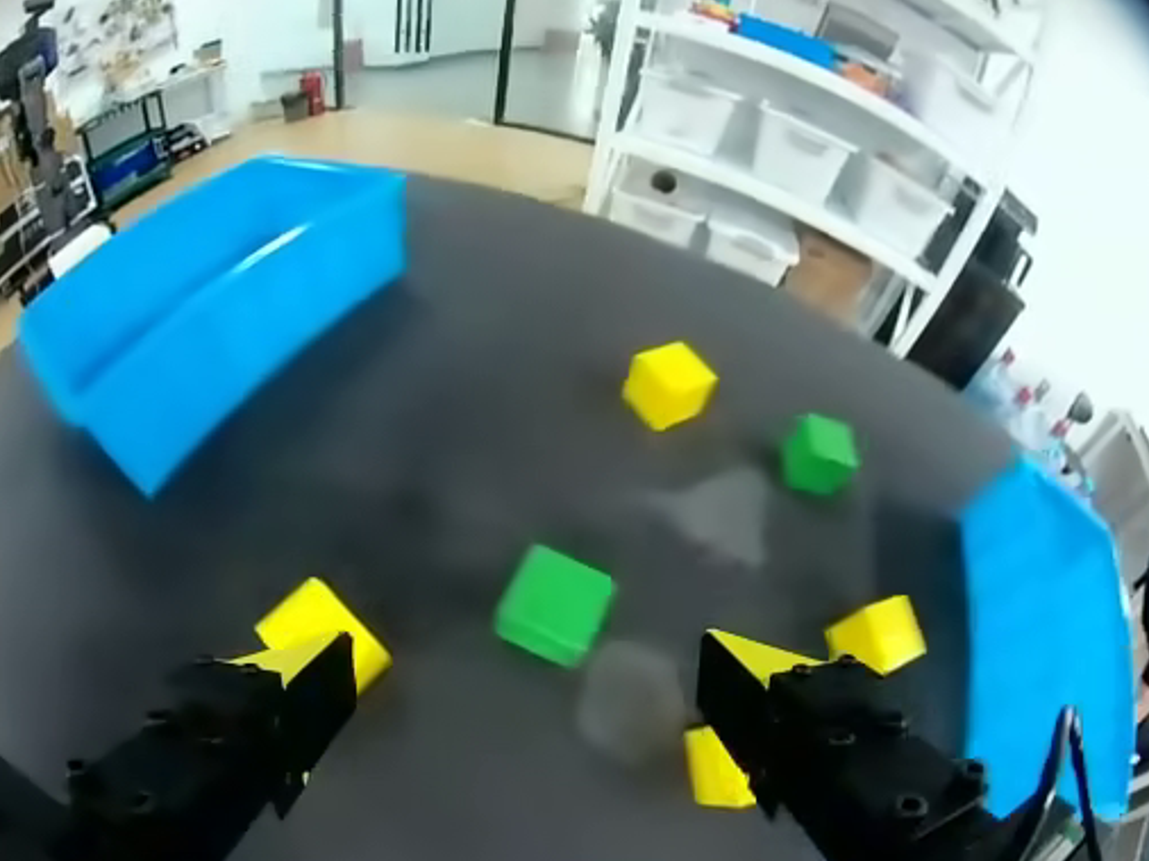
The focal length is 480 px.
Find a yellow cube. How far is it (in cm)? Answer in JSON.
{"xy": [668, 385], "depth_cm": 22.2}
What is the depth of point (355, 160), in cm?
216.6
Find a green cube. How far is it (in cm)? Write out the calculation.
Location: (557, 600)
Endpoints: (511, 585), (598, 628)
Apparent size = sqrt((598 - 511)^2 + (628 - 585)^2) = 97 px
True size: about 3.2 cm
Depth = focal length * true size / apparent size = 480 * 3.2 / 97 = 15.8 cm
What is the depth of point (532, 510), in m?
0.205
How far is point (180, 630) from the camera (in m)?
0.149
